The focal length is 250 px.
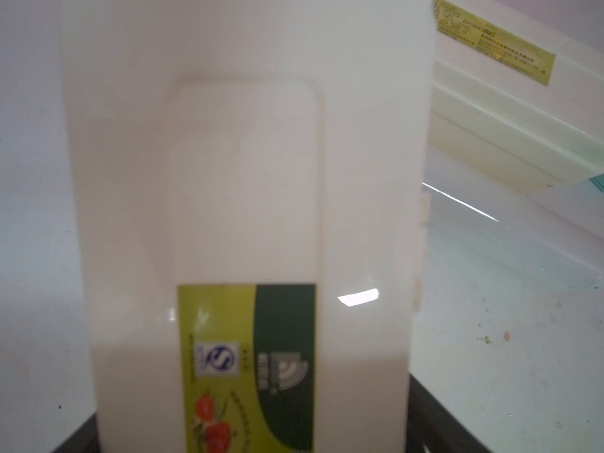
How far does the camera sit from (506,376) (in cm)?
25.5

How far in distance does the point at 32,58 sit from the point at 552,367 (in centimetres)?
57.9

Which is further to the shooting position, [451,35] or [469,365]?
[469,365]

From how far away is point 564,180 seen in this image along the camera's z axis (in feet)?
0.757

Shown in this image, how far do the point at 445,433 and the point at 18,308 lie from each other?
295 millimetres

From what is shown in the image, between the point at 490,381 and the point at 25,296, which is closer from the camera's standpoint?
the point at 25,296

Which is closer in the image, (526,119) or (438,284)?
(526,119)

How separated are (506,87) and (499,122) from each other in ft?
0.076

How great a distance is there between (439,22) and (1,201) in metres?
0.399

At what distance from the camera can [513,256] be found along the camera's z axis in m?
0.278

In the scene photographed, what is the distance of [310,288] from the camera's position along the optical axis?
59 millimetres

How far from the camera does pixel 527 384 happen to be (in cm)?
25.7

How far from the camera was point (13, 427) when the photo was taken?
171 millimetres

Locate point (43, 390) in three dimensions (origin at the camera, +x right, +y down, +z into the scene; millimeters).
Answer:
(-205, 121, 179)

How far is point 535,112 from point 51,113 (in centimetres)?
41.2

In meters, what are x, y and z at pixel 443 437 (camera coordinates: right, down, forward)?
(0.034, 0.047, 0.066)

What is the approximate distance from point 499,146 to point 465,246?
89 mm

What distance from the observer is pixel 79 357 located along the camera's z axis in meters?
0.188

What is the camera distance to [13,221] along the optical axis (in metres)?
0.195

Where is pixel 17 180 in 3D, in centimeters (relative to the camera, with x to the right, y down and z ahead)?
(-25.8, -3.9, 20.2)

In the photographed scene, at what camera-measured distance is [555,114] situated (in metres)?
0.204
